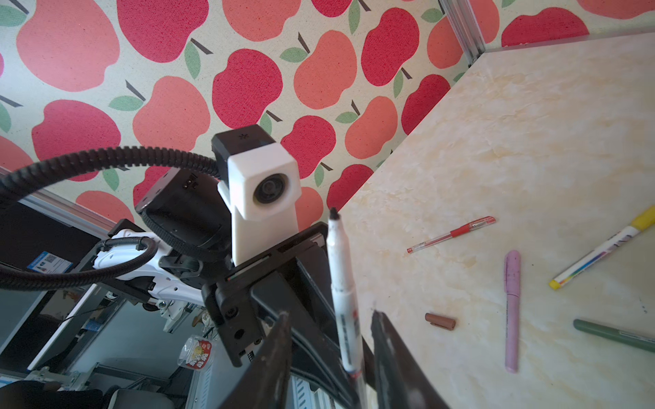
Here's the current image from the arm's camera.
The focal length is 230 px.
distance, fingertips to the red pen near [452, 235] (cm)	36.6
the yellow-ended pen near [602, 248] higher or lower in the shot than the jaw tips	higher
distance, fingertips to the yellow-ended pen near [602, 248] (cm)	35.1
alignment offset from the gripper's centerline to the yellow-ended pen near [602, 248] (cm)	right: 31.1; down: 8.1
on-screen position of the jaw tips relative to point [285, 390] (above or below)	above
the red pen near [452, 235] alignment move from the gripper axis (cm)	right: 21.3; down: 14.9
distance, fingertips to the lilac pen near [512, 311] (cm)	30.6
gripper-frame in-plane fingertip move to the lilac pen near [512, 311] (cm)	right: 22.6; down: 16.1
